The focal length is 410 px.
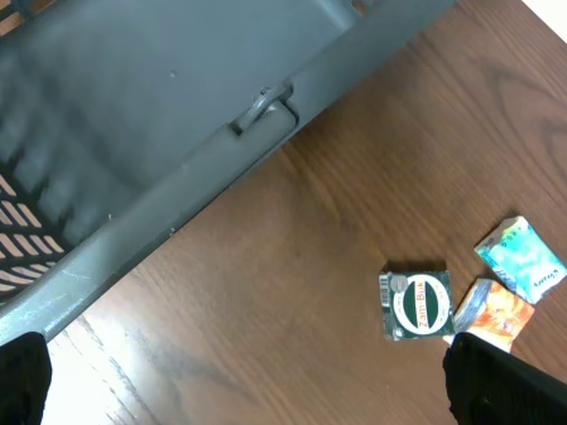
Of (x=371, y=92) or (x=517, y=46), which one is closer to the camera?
(x=371, y=92)

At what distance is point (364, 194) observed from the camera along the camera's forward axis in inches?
16.95

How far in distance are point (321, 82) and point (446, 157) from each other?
0.308 meters

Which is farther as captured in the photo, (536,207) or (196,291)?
(536,207)

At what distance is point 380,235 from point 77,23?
1.226ft

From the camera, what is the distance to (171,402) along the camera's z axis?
36.5cm

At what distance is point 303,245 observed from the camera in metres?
0.410

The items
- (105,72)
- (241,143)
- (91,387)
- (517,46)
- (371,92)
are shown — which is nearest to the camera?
(241,143)

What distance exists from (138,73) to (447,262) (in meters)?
0.367

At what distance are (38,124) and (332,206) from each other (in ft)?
0.978

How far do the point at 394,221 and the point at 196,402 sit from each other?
0.262m

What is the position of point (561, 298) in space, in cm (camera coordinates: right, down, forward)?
(28.9, 9.0, 45.3)

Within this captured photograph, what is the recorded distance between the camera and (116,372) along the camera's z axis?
1.181 feet

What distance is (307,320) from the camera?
15.73 inches

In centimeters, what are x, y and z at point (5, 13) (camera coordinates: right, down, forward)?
(-26.2, -18.9, 36.1)

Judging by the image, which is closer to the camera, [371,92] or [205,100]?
[205,100]

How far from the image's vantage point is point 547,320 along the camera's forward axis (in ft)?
1.465

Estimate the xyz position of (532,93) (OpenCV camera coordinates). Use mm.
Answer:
(280, -134, 489)

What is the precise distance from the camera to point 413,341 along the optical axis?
41.6 cm

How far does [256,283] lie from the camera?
0.396 m

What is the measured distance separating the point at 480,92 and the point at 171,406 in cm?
46.0

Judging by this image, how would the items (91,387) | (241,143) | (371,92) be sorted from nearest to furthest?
1. (241,143)
2. (91,387)
3. (371,92)

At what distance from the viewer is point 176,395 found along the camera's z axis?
367 mm
